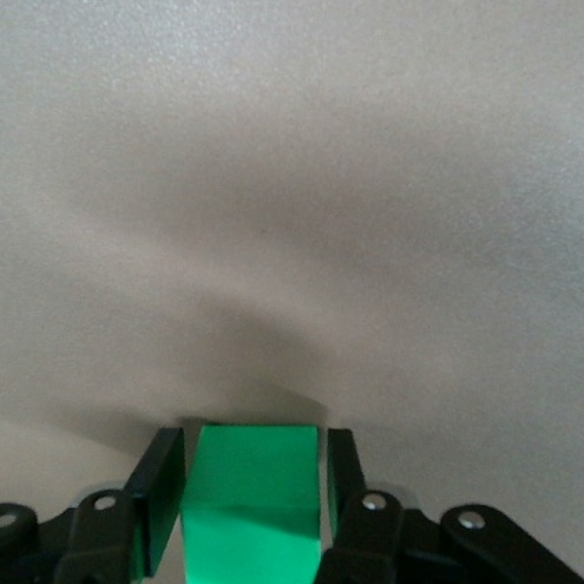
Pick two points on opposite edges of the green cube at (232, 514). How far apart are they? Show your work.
Physical size ≈ 3.3 cm
Opposite edges: (180, 514), (318, 514)
Size in the image = 318 − 180 = 138 px
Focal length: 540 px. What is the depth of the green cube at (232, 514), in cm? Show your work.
Distance = focal length × physical size / size in the image = 540 × 3.3 / 138 = 12.9 cm
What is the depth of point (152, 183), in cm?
13.8
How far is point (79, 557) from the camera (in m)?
0.093
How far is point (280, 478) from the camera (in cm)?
13.6
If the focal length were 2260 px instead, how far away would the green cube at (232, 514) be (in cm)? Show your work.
Distance = focal length × physical size / size in the image = 2260 × 3.3 / 138 = 54.0 cm
